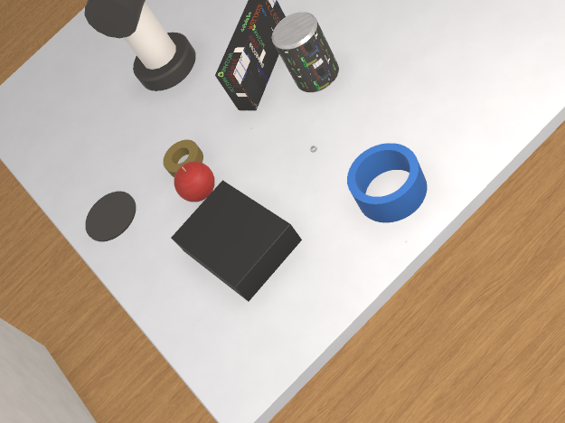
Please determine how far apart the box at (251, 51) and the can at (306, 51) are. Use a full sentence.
In the real scene, the box at (251, 51) and the can at (306, 51) are separated by 12 centimetres, point to point.
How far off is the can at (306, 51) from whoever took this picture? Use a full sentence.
The can at (306, 51) lies at roughly 117 centimetres from the camera.
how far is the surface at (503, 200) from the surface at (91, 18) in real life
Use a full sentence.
The real-world distance between the surface at (91, 18) and the surface at (503, 200) is approximately 100 centimetres.
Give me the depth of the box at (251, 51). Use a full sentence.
The distance from the camera to the box at (251, 51) is 125 centimetres.
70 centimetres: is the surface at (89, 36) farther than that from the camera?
yes
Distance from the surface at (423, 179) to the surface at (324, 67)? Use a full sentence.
The surface at (324, 67) and the surface at (423, 179) are 27 centimetres apart.
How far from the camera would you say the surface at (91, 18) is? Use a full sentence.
The surface at (91, 18) lies at roughly 128 centimetres from the camera.
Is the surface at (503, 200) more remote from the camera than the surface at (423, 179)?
yes
